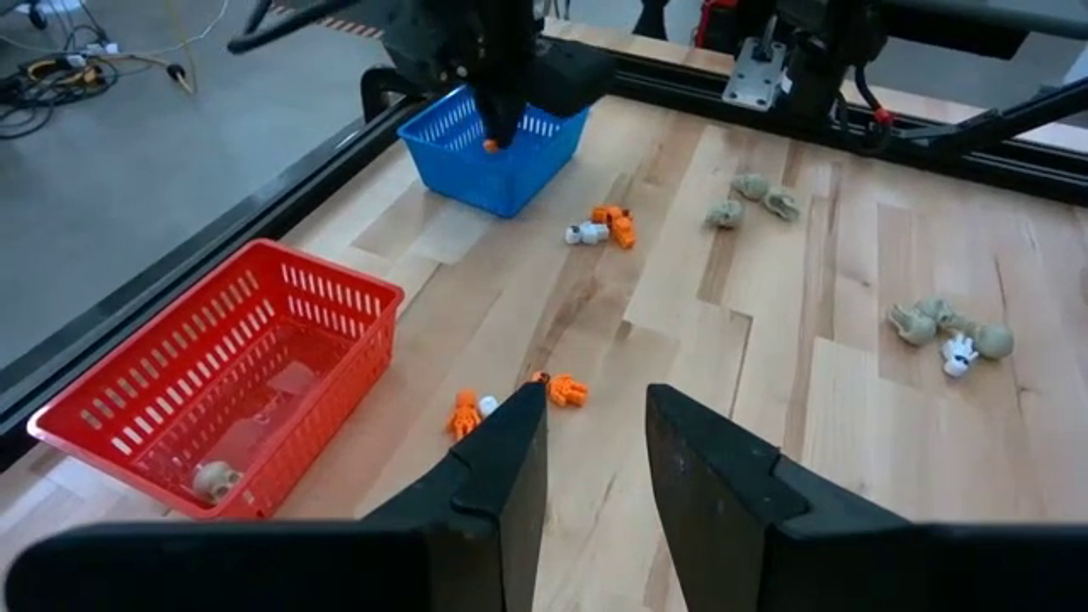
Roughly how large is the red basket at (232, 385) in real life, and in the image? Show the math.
Actual size: about 15.3 cm
Edges: (135, 487), (314, 259)
Size in the image = sqrt((314 - 135)^2 + (487 - 259)^2) = 290 px
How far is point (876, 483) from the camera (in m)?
0.315
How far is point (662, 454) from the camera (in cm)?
9.4
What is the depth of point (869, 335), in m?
0.393
